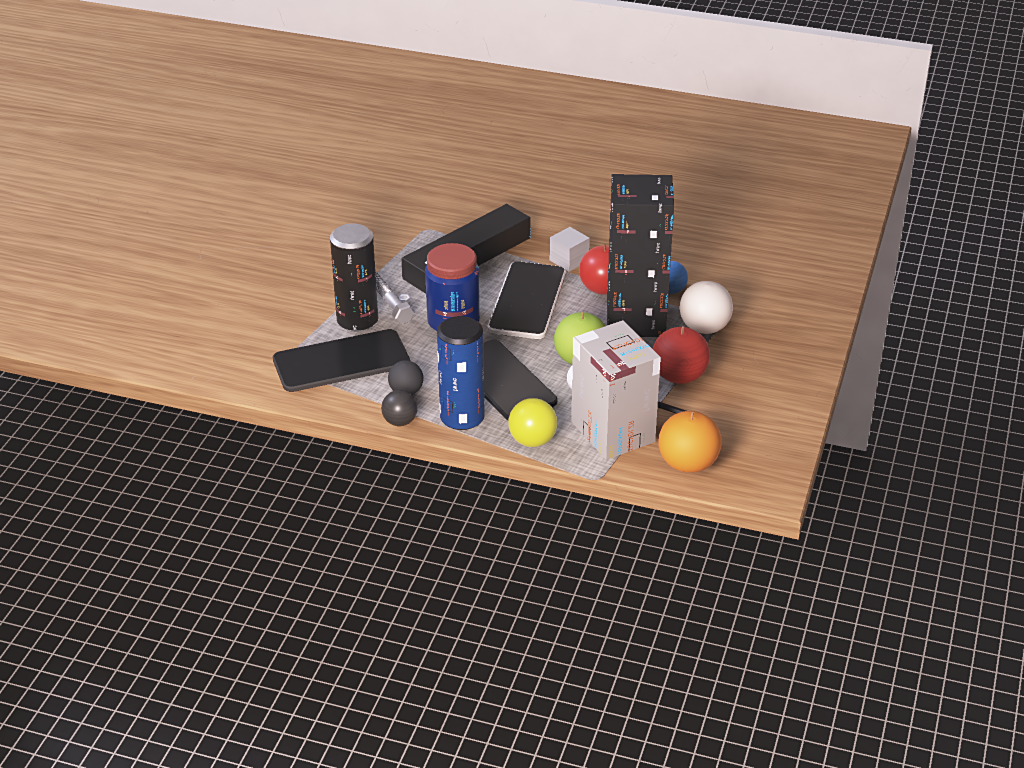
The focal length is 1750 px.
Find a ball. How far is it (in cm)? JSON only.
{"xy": [532, 422], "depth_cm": 200.4}
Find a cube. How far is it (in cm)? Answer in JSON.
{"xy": [568, 248], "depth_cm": 230.2}
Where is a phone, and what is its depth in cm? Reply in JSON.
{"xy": [527, 300], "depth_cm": 225.6}
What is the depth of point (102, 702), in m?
2.575
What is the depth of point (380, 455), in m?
3.006
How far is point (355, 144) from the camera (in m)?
2.581
